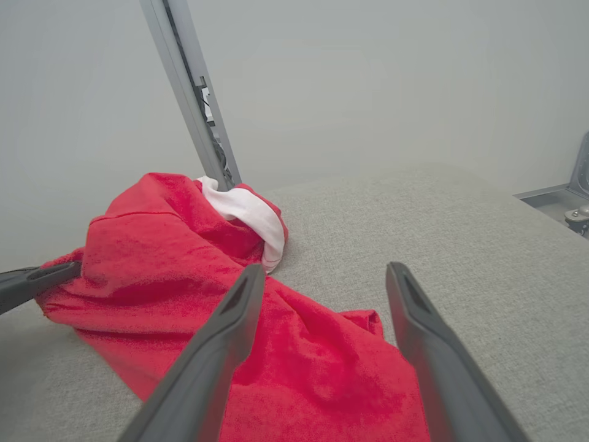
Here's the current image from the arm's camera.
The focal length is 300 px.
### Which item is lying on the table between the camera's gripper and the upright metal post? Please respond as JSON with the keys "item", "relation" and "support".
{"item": "red fabric with a white band", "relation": "on", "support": "grey table"}

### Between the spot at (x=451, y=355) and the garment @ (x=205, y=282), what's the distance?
16.2 cm

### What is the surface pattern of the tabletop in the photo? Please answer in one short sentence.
The tabletop has a fine, speckled grey pattern.

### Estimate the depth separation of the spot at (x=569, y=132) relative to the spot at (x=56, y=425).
60.1 cm

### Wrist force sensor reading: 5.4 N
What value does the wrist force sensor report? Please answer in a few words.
5.4 N

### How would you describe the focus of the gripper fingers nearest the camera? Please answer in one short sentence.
The gripper fingers in the foreground appear blurred and out of focus.

